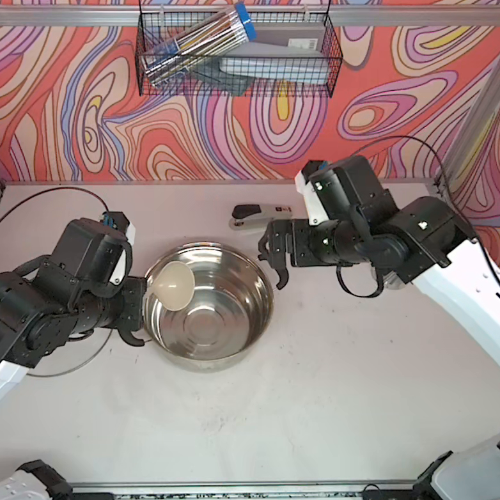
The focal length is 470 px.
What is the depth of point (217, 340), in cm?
95.1
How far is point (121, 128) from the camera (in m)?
1.14
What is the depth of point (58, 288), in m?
0.47
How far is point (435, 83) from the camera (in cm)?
105.0
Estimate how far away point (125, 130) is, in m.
1.14
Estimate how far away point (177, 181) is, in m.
1.26
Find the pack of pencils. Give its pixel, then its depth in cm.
(234, 27), 79.1 cm
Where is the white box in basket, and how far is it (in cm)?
(289, 52), 90.0 cm
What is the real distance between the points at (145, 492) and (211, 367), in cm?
22.8
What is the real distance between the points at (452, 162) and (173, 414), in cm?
92.6
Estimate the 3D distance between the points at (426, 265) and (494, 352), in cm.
10.5
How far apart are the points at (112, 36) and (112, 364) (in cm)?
66.5
